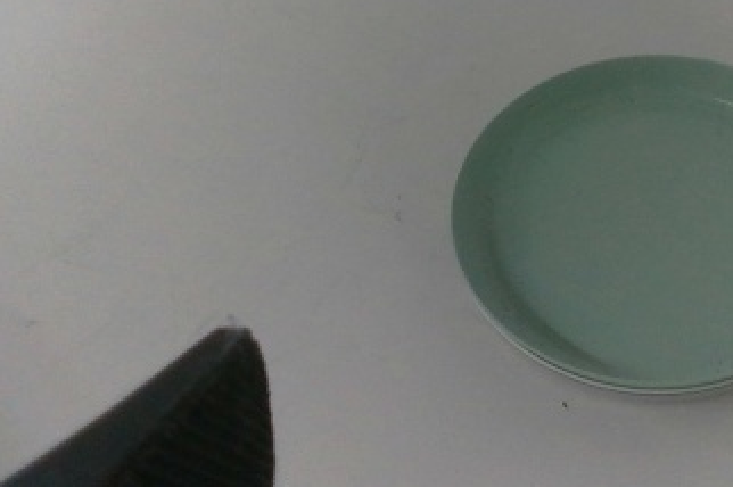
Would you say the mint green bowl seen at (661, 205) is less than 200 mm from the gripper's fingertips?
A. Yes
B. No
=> B. No
